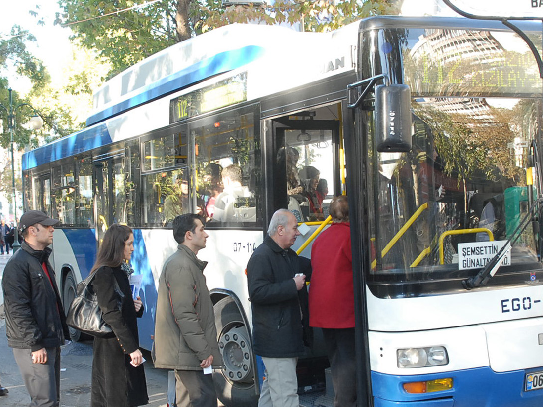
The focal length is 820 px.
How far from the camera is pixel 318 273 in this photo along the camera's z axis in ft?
19.7

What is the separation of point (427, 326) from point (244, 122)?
271cm

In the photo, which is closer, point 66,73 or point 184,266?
point 184,266

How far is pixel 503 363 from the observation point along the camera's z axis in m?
5.47

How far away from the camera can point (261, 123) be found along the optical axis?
6920 mm

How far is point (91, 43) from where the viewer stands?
18939 millimetres

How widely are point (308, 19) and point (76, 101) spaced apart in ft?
138

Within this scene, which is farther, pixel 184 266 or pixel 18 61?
pixel 18 61

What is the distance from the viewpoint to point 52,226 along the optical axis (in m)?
6.10

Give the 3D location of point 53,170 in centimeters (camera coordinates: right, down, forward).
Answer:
(-349, -52, 1319)

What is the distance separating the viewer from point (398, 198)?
5.43 meters

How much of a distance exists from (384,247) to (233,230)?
7.36 ft

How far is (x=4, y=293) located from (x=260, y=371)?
2.35m

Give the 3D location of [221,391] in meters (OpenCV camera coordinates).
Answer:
(-0.48, 1.79, 7.77)

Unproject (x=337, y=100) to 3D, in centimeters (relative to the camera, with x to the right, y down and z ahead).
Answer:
(47, -72, 580)

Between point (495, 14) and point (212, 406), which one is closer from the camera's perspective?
point (495, 14)

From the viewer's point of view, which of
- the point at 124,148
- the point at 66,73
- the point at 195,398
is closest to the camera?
the point at 195,398

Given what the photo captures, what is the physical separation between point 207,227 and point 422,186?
293cm

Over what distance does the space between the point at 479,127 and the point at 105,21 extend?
14.4 meters

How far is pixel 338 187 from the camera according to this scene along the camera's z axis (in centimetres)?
659

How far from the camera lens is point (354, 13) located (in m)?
13.3

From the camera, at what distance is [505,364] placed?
547cm

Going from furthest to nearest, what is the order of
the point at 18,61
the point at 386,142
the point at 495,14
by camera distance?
the point at 18,61 → the point at 386,142 → the point at 495,14
